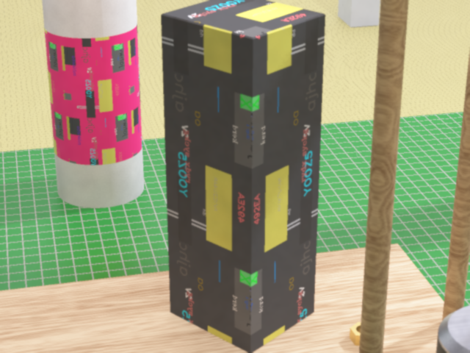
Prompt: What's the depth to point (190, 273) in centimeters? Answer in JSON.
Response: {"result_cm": 68.0}

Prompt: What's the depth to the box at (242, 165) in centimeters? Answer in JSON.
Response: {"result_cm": 61.2}

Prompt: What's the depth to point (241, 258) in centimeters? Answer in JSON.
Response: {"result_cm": 64.0}

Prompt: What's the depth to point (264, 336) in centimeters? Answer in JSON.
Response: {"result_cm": 67.1}

